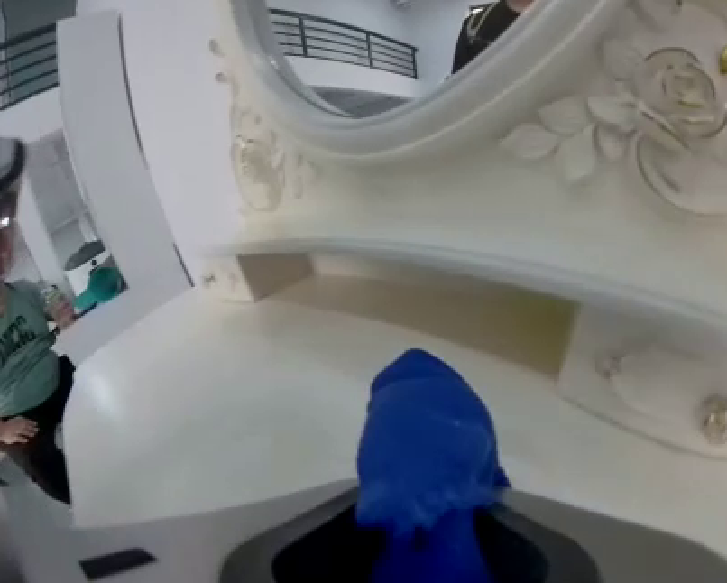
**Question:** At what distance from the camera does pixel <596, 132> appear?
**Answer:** roughly 0.146 metres

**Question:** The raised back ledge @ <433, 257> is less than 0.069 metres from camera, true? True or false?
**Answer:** false

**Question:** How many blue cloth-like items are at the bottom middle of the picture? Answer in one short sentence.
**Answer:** There is one blue cloth-like item.

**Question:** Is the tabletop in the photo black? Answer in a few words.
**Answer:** No, it is off-white.

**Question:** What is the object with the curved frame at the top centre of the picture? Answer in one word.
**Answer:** Mirror

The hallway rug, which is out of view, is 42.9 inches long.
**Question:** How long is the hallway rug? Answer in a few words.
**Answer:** 42.9 inches

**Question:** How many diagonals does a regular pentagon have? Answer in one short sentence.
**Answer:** A regular pentagon has five diagonals.

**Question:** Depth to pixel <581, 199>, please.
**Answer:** roughly 0.171 metres

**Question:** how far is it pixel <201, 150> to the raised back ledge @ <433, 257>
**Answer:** roughly 0.735 metres

